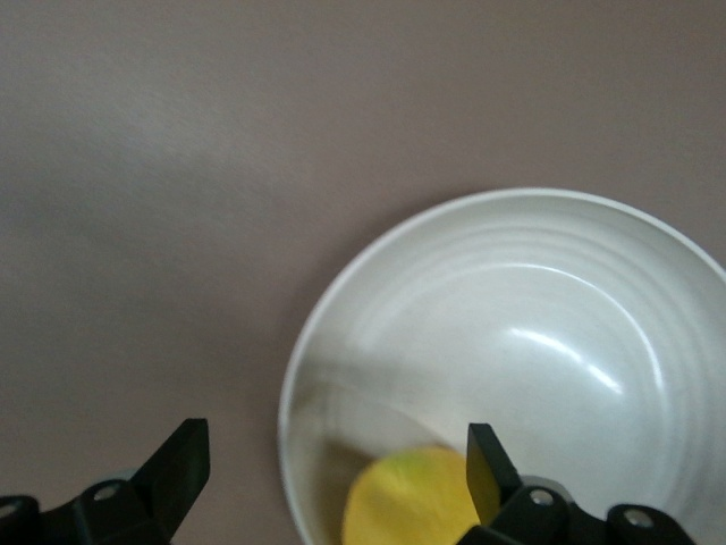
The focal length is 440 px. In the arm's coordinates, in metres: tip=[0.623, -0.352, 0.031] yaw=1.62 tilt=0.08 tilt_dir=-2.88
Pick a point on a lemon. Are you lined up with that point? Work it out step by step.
Lemon: pixel (410, 499)
Spot straight below the gripper: (344, 419)
Offset right in the picture ≈ 0.026 m
Offset up in the picture ≈ -0.020 m
Picture right, in the arm's axes = (cos(yaw), sin(yaw)) = (cos(1.62), sin(1.62)) = (-0.049, 0.999)
Picture up, in the arm's axes = (-sin(yaw), cos(yaw)) = (-0.999, -0.049)
Move = offset right × picture right + offset up × picture up = 0.026 × (-0.049, 0.999) + (-0.020) × (-0.999, -0.049) = (0.019, 0.027) m
Goal = tip + move = (0.623, -0.352) + (0.019, 0.027) = (0.642, -0.325) m
Distance to move = √(0.019² + 0.027²) = 0.033 m
Lined up (within 0.02 m)? 0.033 ≥ 0.02, so no
